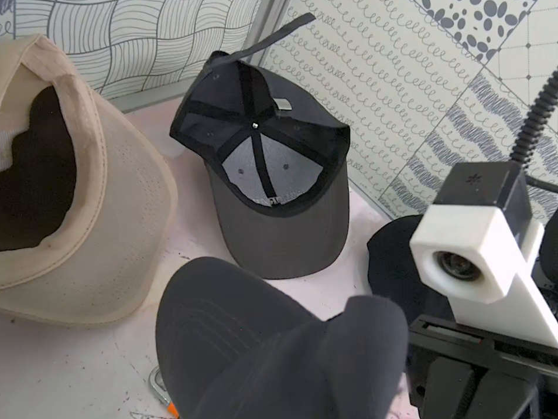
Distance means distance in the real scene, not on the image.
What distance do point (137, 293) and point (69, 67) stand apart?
7.53 inches

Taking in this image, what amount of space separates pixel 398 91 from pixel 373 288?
32.5cm

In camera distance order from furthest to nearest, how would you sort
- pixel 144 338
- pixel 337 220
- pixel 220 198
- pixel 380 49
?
pixel 380 49
pixel 337 220
pixel 220 198
pixel 144 338

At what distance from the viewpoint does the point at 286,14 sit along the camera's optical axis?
0.723 metres

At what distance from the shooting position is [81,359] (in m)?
0.365

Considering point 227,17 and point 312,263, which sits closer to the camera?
point 312,263

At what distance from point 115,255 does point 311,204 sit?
227 millimetres

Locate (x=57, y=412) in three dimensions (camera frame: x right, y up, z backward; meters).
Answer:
(-0.160, -0.145, -0.336)

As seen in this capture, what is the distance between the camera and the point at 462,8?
1.786 feet

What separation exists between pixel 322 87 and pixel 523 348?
636mm

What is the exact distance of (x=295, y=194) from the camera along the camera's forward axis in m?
0.562

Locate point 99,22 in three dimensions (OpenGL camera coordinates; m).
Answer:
(-0.186, 0.189, -0.495)

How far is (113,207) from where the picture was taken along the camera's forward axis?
0.408 metres

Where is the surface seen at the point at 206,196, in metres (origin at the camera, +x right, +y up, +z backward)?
(-0.083, 0.014, -0.531)

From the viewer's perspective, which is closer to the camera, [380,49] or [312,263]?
[312,263]

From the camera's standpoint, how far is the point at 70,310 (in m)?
0.356

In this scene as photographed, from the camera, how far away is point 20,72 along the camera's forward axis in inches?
15.11

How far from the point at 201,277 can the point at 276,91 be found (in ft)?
1.212

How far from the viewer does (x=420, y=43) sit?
60.0 cm

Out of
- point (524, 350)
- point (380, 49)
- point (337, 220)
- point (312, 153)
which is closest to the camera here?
point (524, 350)

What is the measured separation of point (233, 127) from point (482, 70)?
37.9 cm

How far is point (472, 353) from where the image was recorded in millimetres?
166

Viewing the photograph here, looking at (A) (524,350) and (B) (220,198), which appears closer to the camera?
(A) (524,350)
